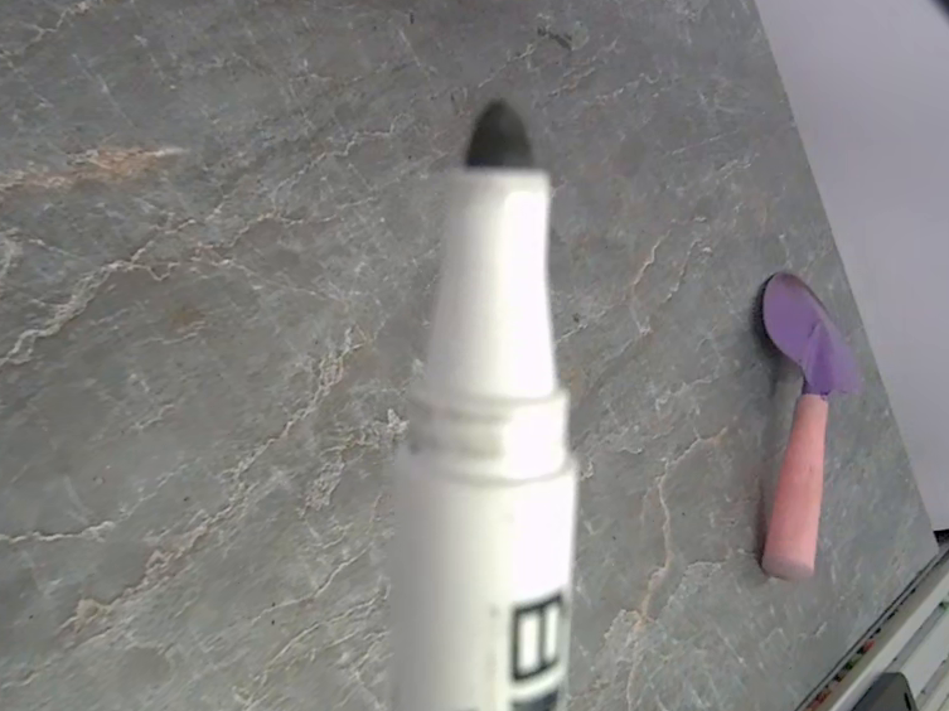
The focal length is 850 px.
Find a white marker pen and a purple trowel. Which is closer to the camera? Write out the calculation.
White marker pen: pixel (484, 463), depth ≈ 5.7 cm
Purple trowel: pixel (803, 332), depth ≈ 51.4 cm
Compare the depths: 5.7 < 51.4
Closer: white marker pen
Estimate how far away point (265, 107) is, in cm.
31.2
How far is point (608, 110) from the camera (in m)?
0.46
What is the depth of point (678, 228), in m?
0.48
